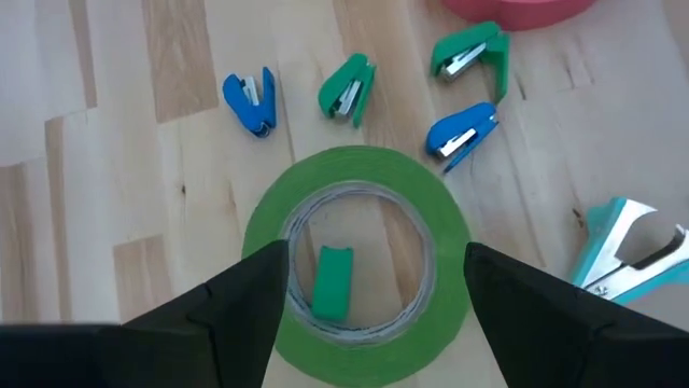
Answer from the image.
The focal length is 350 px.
- If the green tape roll and the blue stapler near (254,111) traded places, would the green tape roll end up to the left or right of the blue stapler?
- Left
- If I rotate the picture 90 degrees clockwise, is the gripper below or above the blue stapler?
- Below
